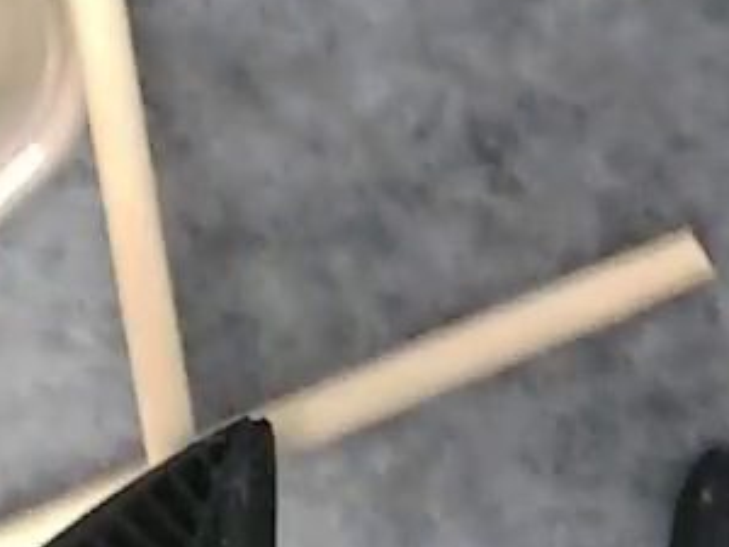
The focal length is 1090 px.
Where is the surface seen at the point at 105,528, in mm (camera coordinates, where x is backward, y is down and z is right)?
(-104, 24, -25)

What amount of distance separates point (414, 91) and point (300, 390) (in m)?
0.036

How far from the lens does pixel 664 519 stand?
122 mm

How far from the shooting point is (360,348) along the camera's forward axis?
0.123 meters

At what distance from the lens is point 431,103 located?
0.385ft

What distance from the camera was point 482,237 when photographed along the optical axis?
11.9 centimetres

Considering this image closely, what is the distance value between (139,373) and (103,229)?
17 mm

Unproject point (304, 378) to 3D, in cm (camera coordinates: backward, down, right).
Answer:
(-12.5, 1.2, -0.7)

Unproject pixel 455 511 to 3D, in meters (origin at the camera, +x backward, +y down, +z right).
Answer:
(-0.125, 0.027, 0.010)

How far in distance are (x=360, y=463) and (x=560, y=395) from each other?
24mm

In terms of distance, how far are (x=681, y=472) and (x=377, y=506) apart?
34 millimetres

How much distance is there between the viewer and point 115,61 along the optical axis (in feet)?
0.386

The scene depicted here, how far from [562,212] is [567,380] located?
19 millimetres

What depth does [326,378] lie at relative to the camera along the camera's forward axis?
0.124m

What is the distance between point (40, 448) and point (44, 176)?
0.033 metres

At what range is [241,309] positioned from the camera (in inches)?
4.91

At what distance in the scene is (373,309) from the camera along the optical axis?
0.122 metres

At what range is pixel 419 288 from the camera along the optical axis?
0.121m
